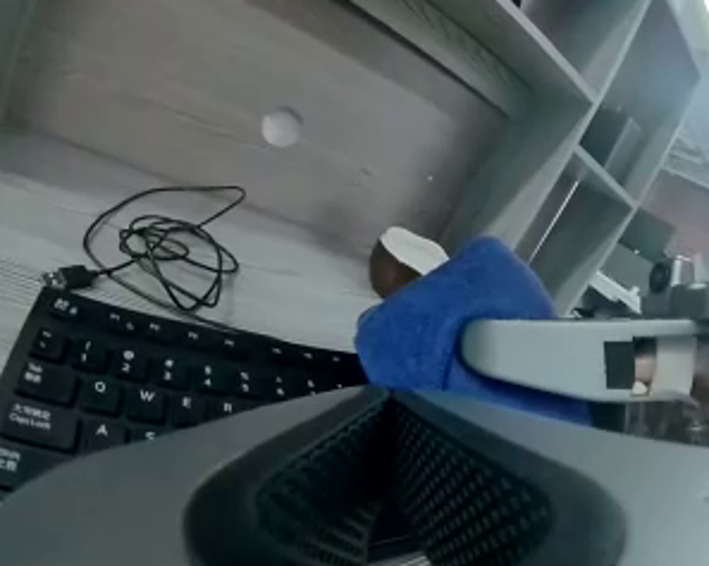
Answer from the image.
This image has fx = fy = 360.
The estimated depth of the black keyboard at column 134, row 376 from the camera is 15 centimetres.
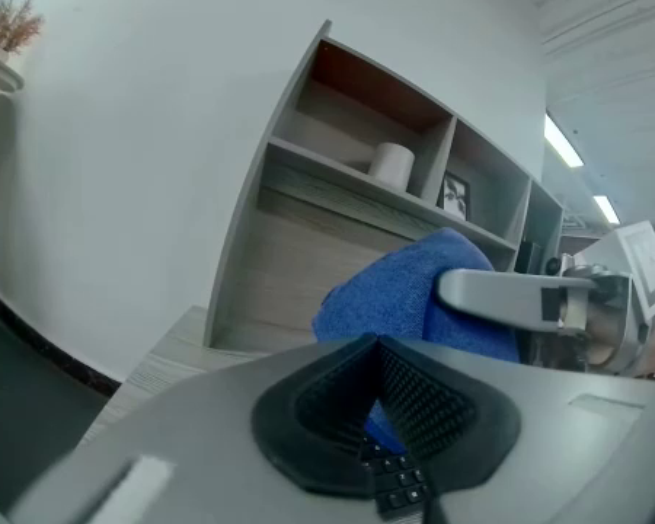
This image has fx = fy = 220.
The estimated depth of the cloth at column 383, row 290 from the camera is 13 centimetres.
